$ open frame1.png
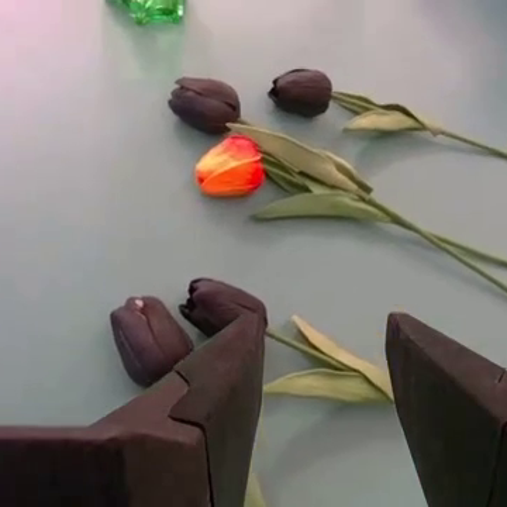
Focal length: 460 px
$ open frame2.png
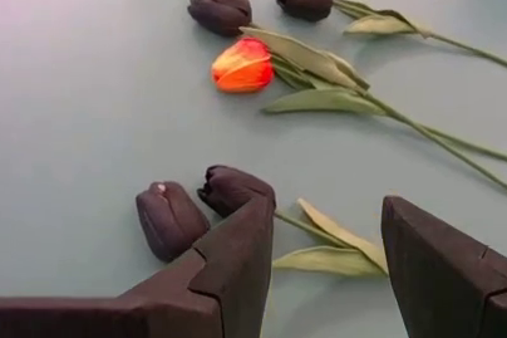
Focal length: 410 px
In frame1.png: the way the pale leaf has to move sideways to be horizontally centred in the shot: left.
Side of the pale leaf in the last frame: right.
